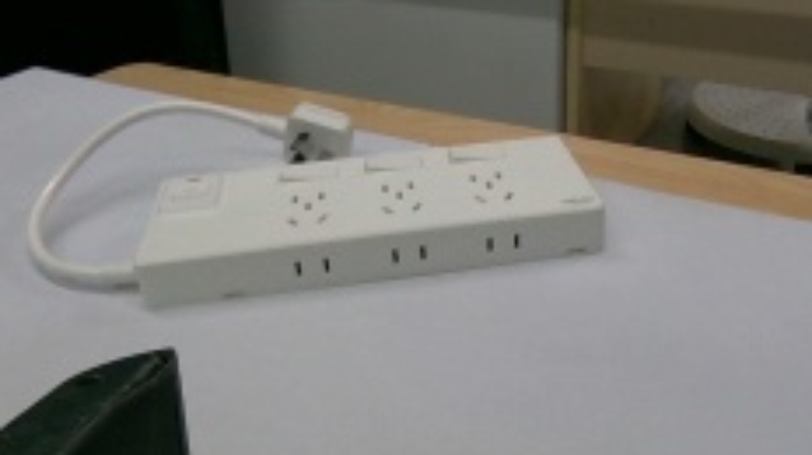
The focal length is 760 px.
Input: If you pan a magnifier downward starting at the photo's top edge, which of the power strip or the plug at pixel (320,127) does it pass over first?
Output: The plug
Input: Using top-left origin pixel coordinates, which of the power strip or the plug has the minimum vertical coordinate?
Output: The plug
